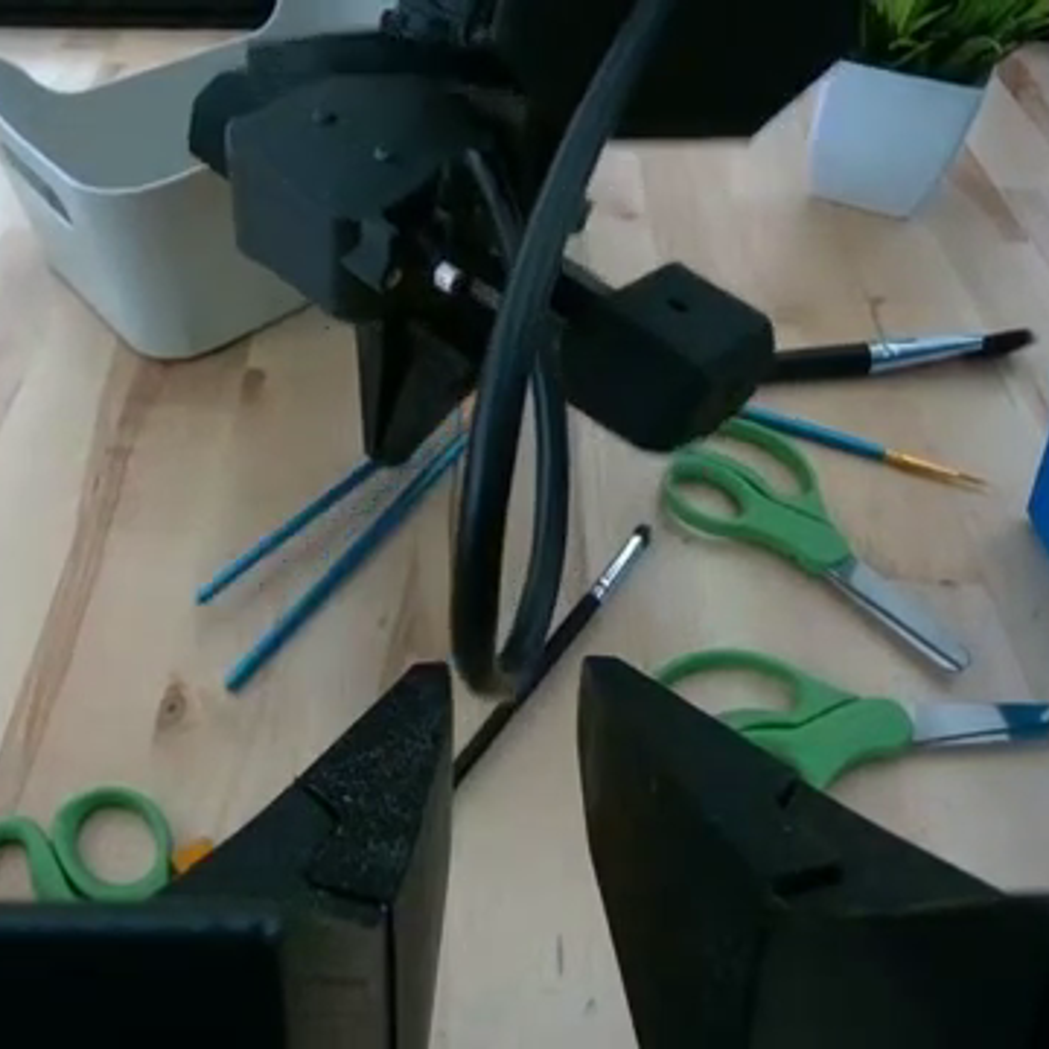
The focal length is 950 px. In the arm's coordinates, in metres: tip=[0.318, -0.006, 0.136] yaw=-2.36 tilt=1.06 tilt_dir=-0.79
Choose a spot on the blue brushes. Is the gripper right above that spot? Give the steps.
Blue brushes: pixel (345, 572)
Spot straight below the gripper: (476, 1029)
Error right in the picture: about -0.039 m
Error up in the picture: about 0.138 m
Picture right, in the arm's axes = (cos(yaw), sin(yaw)) = (cos(-2.36), sin(-2.36)) = (-0.710, -0.704)
Picture up, in the arm's axes = (-sin(yaw), cos(yaw)) = (0.704, -0.710)
Move = error right * picture right + error up * picture up = -0.039 * (-0.710, -0.704) + 0.138 * (0.704, -0.710) = (0.125, -0.071) m
New position = tip + move = (0.318, -0.006) + (0.125, -0.071) = (0.443, -0.077) m
Distance to move = sqrt(0.125^2 + (-0.071)^2) = 0.144 m
Lined up (within 0.02 m)? 0.144 >= 0.02, so no
